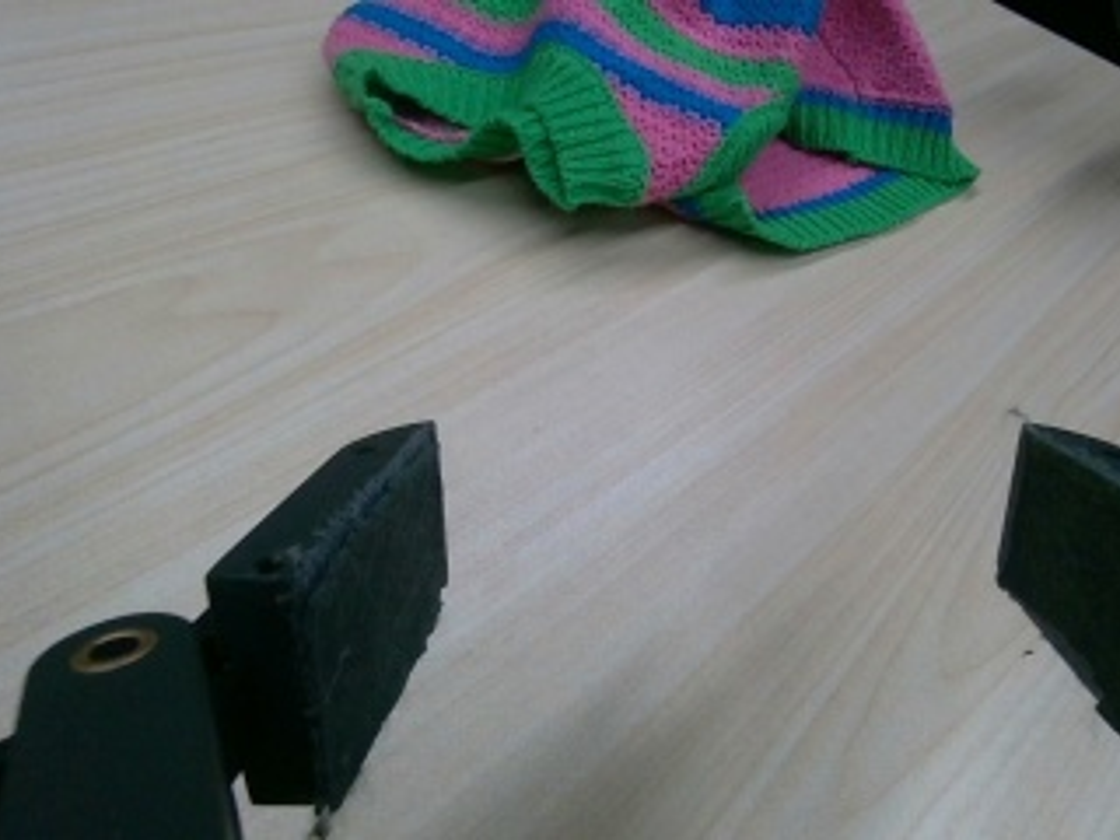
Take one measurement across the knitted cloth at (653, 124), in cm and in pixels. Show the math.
Physical span ~ 20.2 cm
Endpoints: (372, 124), (950, 124)
Span in the image = 950 - 372 = 578 px
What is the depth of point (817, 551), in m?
0.18
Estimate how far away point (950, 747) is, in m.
0.15
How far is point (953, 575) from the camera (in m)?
0.18
